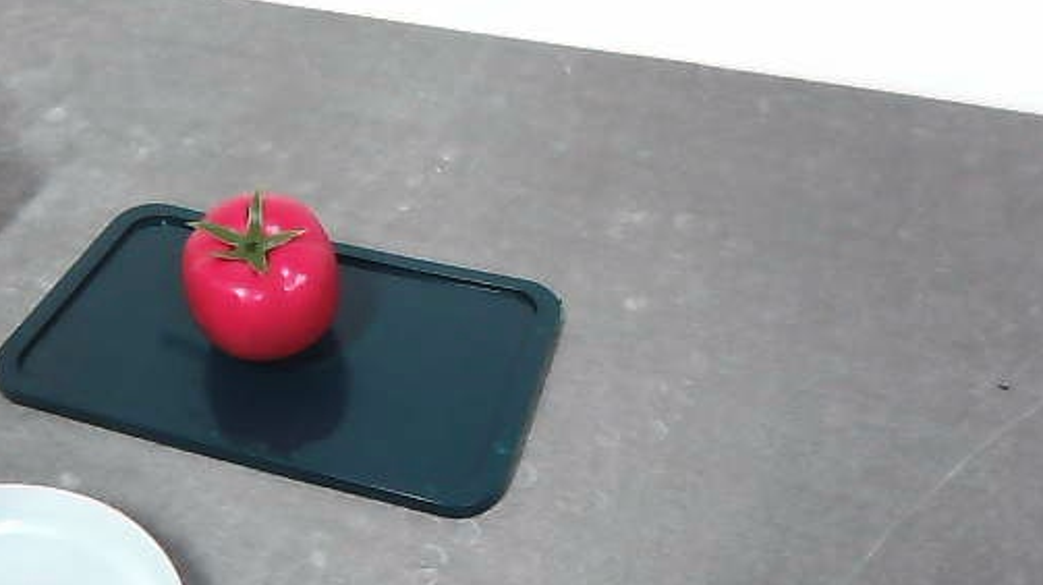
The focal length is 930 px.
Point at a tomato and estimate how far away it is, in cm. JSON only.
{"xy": [260, 258], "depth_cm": 43.7}
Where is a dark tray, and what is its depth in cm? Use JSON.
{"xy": [409, 407], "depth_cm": 45.4}
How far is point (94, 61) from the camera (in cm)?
68.3
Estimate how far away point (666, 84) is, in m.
0.67
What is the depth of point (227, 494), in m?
0.43
